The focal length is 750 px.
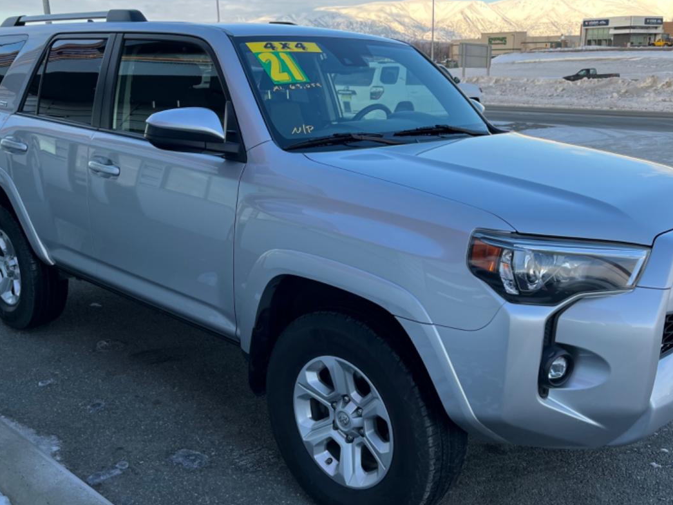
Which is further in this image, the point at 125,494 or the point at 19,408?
the point at 19,408

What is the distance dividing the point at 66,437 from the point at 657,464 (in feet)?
8.99

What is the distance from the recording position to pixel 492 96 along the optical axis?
35.6 metres

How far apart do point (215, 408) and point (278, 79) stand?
1.72 metres

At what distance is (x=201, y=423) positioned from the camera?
12.3ft

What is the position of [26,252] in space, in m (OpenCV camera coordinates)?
(-1.91, 0.00, 4.64)

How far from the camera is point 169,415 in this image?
12.6 feet

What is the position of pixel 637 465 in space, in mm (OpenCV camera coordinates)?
(1351, 956, 3381)

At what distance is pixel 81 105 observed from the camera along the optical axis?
4116 millimetres

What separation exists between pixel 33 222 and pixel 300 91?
6.72ft

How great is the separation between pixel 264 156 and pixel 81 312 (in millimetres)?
2901

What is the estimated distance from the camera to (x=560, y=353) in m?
2.31

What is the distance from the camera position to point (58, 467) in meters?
3.03

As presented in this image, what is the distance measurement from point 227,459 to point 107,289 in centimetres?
126

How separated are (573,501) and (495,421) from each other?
0.98 meters

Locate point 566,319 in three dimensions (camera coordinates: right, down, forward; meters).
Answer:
(0.70, 0.20, 2.29)

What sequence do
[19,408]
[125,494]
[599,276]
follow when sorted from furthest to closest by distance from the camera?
[19,408] > [125,494] > [599,276]

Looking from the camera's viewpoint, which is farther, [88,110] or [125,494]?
[88,110]

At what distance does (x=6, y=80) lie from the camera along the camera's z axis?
4780 millimetres

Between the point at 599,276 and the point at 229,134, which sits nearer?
the point at 599,276

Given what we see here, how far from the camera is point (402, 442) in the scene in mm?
2590

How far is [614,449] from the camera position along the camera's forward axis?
350 centimetres

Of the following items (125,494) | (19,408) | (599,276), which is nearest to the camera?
(599,276)
